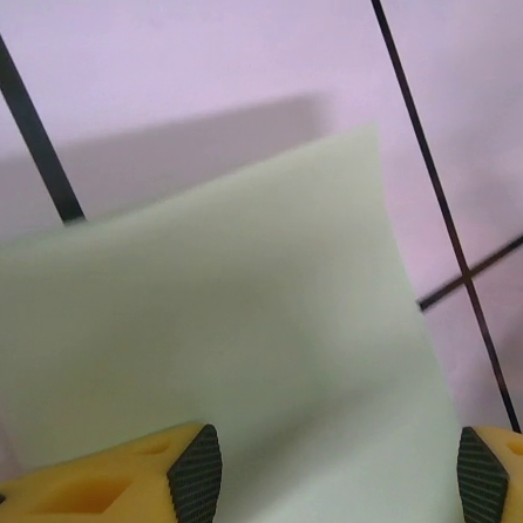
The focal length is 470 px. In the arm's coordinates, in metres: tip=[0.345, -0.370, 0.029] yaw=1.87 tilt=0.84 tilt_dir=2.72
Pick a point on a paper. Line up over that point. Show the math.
Paper: pixel (244, 305)
Spot straight below the gripper: (289, 431)
Error right in the image ≈ -0.013 m
Error up in the image ≈ 0.029 m
Image right, in the arm's axes = (cos(yaw), sin(yaw)) = (cos(1.87), sin(1.87)) = (-0.295, 0.956)
Image up, in the arm's axes = (-sin(yaw), cos(yaw)) = (-0.956, -0.295)
Move = error right × image right + error up × image up = -0.013 × (-0.295, 0.956) + 0.029 × (-0.956, -0.295) = (-0.024, -0.021) m
Goal = tip + move = (0.345, -0.370) + (-0.024, -0.021) = (0.321, -0.391) m
Length of the move = √((-0.024)² + (-0.021)²) = 0.032 m
Lined up to begin with (within 0.02 m)? 0.032 ≥ 0.02, so no
